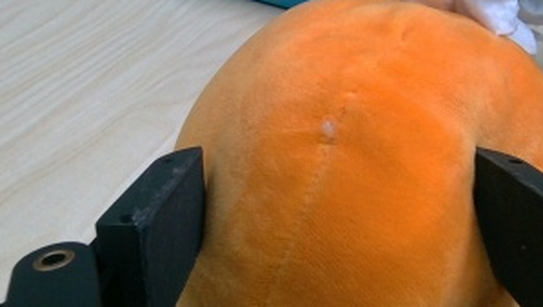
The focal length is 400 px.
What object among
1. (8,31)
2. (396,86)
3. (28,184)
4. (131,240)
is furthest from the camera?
(8,31)

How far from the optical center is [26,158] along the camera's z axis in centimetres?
18.6

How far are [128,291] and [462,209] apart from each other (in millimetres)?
65

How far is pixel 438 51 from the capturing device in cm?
9.0

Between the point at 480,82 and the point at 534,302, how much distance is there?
0.159 feet

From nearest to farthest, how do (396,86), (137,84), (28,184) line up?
(396,86) < (28,184) < (137,84)

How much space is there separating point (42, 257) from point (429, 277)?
68 mm

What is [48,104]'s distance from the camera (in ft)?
0.690

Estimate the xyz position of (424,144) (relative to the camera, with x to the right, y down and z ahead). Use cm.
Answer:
(3.2, -0.2, 8.0)

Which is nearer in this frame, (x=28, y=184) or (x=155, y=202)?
(x=155, y=202)

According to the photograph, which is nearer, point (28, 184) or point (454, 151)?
point (454, 151)

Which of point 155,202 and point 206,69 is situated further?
point 206,69

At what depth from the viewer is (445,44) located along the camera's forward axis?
0.092m

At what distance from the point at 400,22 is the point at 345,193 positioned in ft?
0.153

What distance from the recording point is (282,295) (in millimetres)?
77

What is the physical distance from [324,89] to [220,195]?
3.3 centimetres

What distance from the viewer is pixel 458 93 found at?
0.086m

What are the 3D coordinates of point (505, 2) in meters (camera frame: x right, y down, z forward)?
(0.072, -0.046, 0.114)

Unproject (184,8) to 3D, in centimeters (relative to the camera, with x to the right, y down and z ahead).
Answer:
(-6.2, -10.4, 28.5)

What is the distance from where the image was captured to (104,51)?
24.3 centimetres

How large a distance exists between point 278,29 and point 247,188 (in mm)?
47

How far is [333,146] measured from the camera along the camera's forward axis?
3.19 inches

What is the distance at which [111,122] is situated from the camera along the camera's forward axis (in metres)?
0.205
